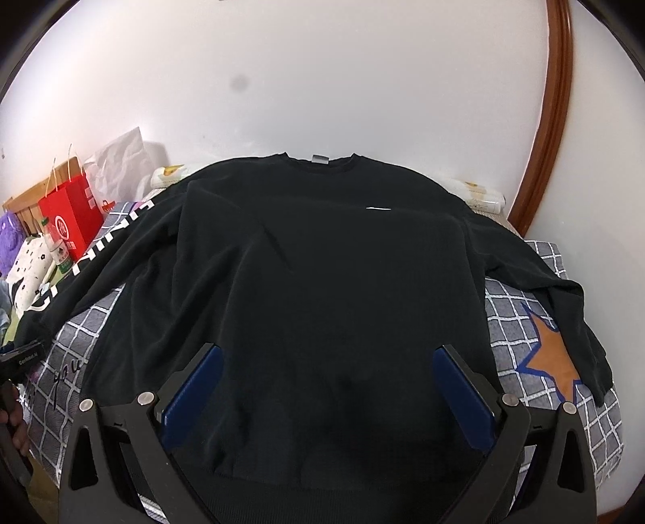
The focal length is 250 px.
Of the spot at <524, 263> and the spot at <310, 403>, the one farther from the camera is the spot at <524, 263>.
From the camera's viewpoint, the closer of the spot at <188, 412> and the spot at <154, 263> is the spot at <188, 412>.
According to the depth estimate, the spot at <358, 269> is thirty centimetres from the camera.
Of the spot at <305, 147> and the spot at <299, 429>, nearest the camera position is the spot at <299, 429>.
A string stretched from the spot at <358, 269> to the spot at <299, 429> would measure nineteen centimetres.
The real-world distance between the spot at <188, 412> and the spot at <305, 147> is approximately fifty-eight centimetres.
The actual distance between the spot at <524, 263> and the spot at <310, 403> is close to forty centimetres.
